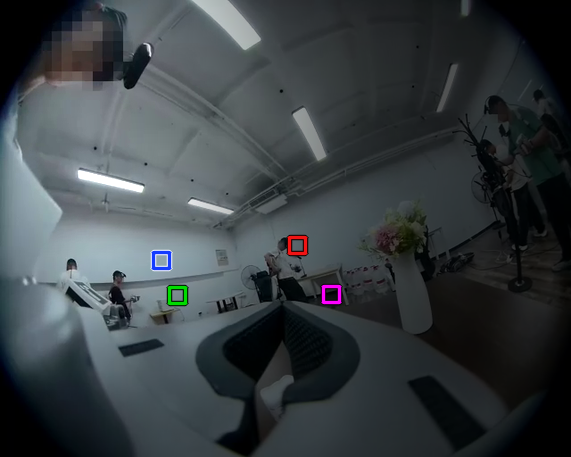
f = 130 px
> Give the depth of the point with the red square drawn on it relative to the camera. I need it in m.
3.68 m
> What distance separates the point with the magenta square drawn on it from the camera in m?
3.15 m
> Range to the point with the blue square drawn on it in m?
2.54 m
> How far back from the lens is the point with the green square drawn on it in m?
2.60 m
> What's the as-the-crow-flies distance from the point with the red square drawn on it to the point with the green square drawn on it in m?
3.38 m
